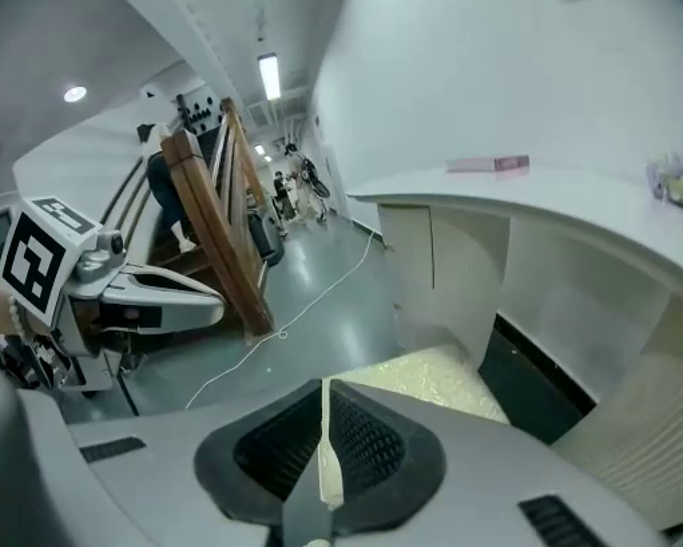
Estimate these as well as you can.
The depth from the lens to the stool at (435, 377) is 38 centimeters.
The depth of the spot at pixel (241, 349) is 116 centimeters.
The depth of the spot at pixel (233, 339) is 126 centimeters.
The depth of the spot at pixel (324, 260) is 205 centimeters.
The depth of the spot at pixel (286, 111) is 302 centimeters.
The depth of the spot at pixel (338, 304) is 137 centimeters.
